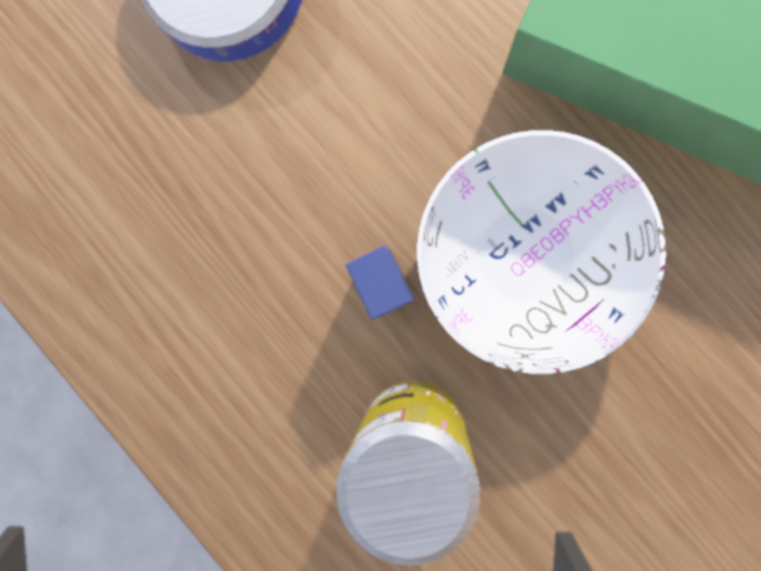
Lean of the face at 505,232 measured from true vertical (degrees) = 90
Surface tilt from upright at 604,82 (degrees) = 0
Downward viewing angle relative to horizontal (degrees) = 86
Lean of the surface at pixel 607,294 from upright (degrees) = 40
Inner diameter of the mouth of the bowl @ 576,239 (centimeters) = 10.8
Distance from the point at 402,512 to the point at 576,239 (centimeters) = 18.8
